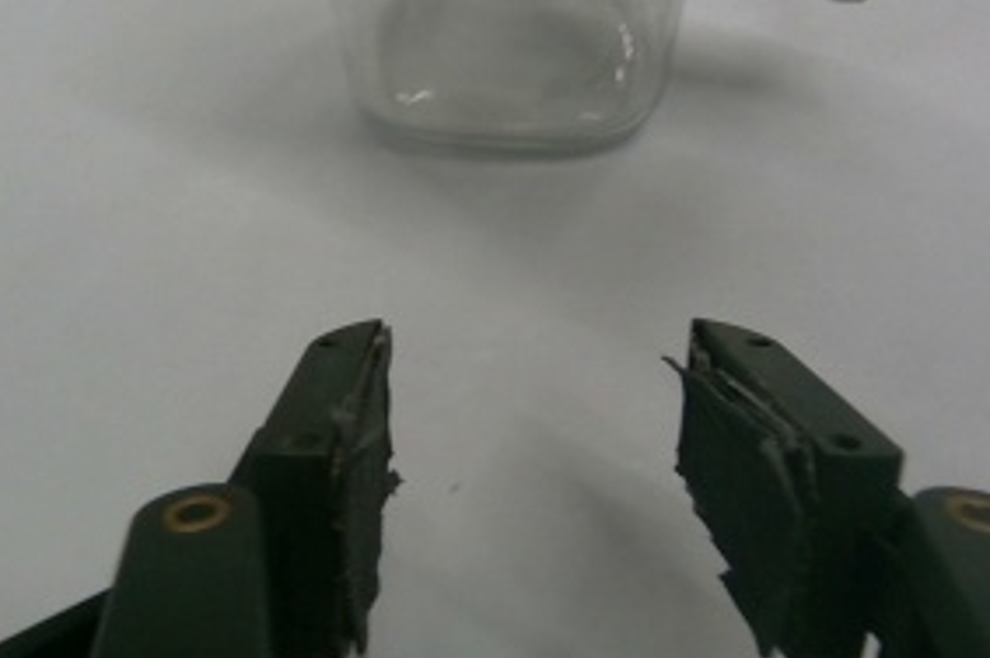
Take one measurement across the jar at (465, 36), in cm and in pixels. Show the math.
Actual size ≈ 8.6 cm
Endpoints: (341, 36), (676, 36)
Apparent size = 676 − 341 = 335 px
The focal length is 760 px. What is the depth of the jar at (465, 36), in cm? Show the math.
Depth = focal length × actual size / apparent size = 760 × 8.6 / 335 = 19.5 cm
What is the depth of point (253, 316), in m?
0.149
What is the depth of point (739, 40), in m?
0.191
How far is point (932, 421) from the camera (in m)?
0.134
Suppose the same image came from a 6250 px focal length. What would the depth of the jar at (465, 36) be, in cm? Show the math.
Depth = focal length × actual size / apparent size = 6250 × 8.6 / 335 = 160.4 cm
